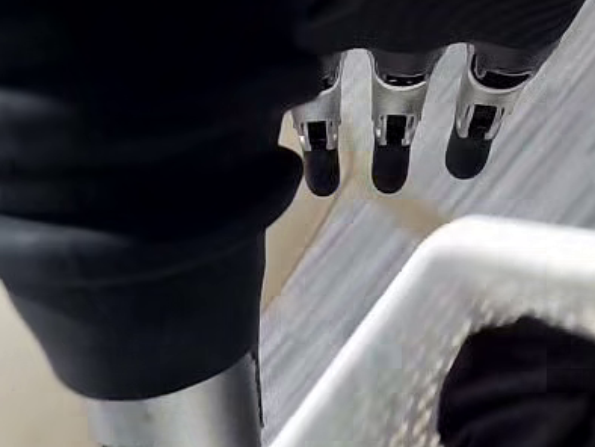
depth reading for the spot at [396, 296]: 206 millimeters
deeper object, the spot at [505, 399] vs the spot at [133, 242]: the spot at [505, 399]
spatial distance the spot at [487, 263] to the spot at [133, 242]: 171 millimeters
